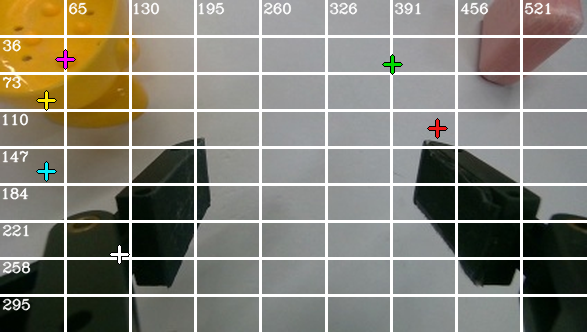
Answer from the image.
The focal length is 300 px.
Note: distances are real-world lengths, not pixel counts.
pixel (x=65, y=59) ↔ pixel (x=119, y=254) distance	4.9 inches
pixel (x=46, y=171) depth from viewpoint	5.4 inches
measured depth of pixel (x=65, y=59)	5.4 inches
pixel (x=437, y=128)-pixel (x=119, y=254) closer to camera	pixel (x=119, y=254)
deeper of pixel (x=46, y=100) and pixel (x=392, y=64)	pixel (x=392, y=64)
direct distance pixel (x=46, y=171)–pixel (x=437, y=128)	8.3 inches
